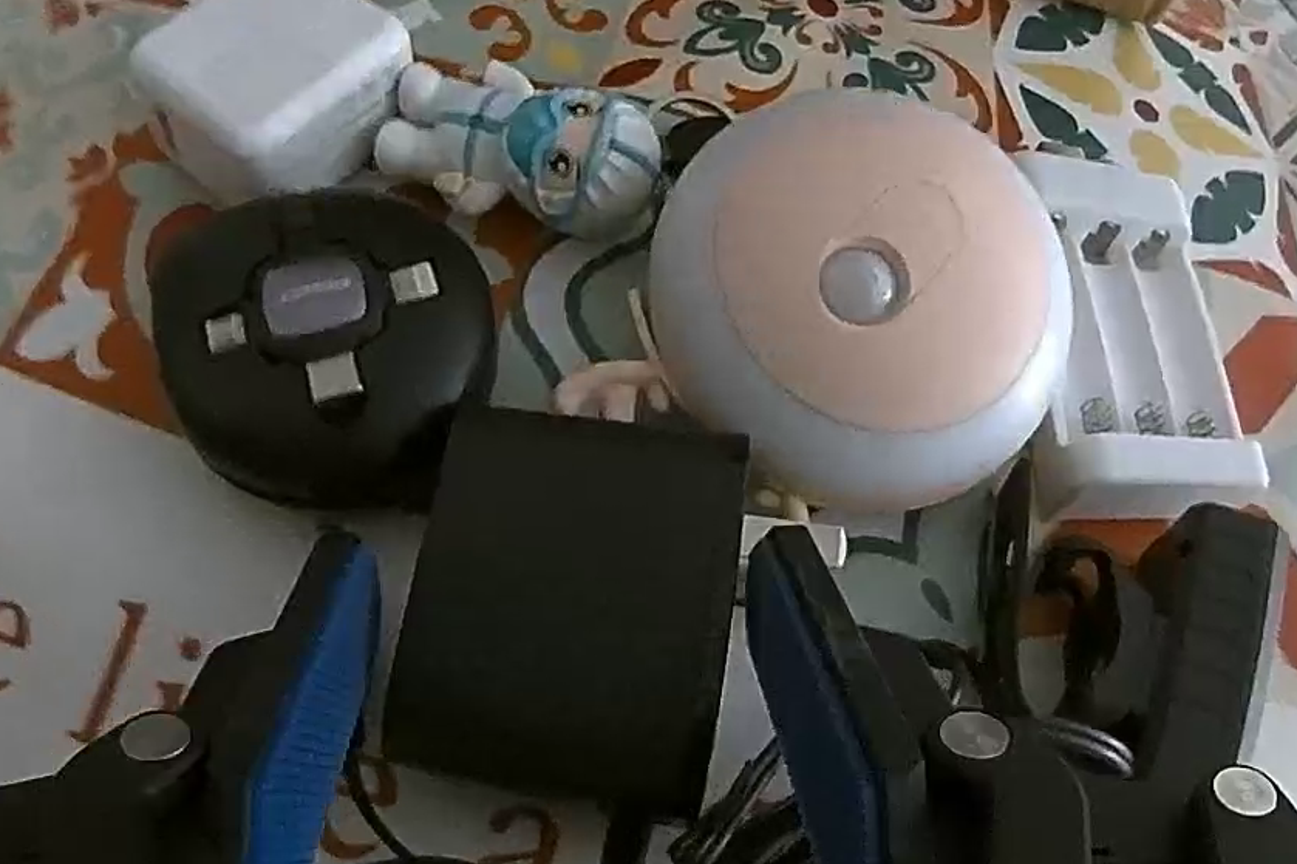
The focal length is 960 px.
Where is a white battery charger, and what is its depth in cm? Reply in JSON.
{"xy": [1144, 360], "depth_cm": 16.2}
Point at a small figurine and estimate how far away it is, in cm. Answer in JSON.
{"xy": [534, 152], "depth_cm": 16.2}
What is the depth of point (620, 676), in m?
0.11
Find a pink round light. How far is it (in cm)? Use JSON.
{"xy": [858, 314], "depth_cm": 13.7}
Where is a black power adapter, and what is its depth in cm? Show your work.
Location: (565, 608)
Edges: (411, 576), (729, 637)
Apparent size = √((729 - 411)² + (637 - 576)²) = 324 px
True size ≈ 4.1 cm
Depth = focal length · true size / apparent size = 960 · 4.1 / 324 = 12.1 cm
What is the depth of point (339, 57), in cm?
16.7
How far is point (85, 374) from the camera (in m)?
0.16
